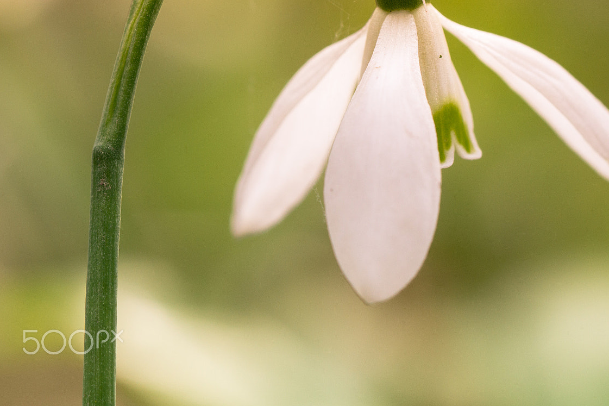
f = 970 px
How much distance separates the camera from the snowdrop flower? -> 0.068 m from the camera.
How far does the camera sit from the outer petal seen at 386,170? -> Looks like 0.066 m.
Determine the distance from the snowdrop flower seen at 405,124 to the spot at pixel 421,21. -> 0.013 m or so.
